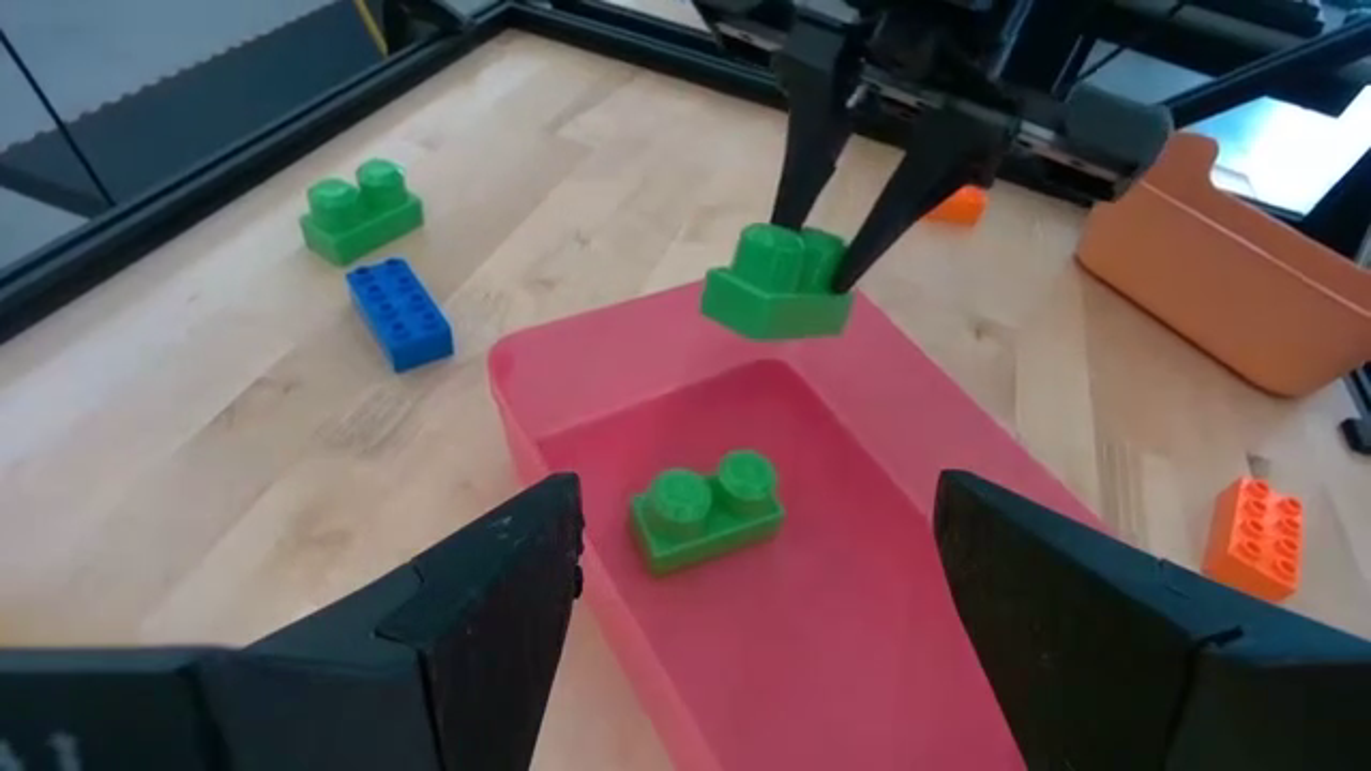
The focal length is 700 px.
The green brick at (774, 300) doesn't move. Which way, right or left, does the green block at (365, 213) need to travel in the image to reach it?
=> Right
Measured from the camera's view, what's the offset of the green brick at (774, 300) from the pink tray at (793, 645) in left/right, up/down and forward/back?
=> Left 12 millimetres, up 138 millimetres and back 32 millimetres
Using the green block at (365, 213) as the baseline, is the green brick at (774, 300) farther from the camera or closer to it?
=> Closer
